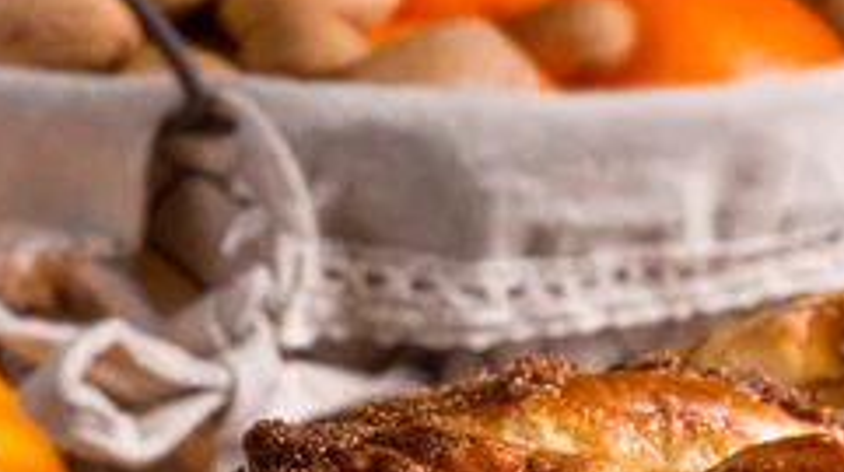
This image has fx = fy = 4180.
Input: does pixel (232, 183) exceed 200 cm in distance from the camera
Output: no
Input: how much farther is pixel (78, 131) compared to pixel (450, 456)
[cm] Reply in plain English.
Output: By about 23.8 cm.
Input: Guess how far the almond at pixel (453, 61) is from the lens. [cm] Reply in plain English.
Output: The camera is 89.2 cm from the almond at pixel (453, 61).
